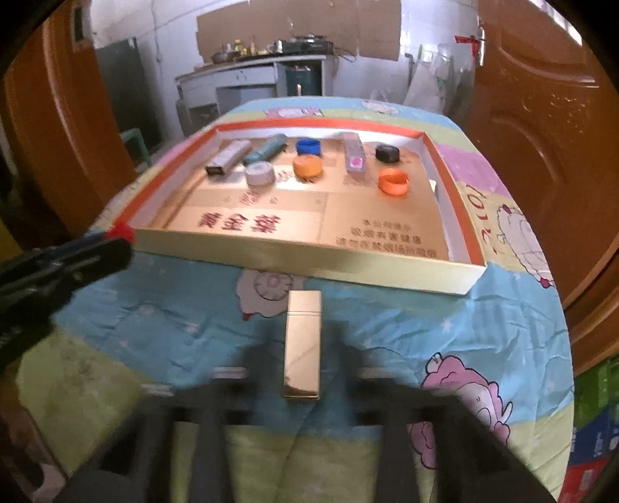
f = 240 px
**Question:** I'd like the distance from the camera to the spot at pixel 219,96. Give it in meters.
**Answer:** about 1.411 meters

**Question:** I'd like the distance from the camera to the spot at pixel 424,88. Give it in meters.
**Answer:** about 0.932 meters

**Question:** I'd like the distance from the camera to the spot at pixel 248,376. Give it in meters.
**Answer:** about 0.078 meters

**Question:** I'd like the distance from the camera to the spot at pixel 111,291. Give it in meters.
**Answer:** about 0.158 meters

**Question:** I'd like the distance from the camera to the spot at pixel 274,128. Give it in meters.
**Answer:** about 0.292 meters

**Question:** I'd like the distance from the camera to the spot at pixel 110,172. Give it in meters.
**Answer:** about 0.234 meters

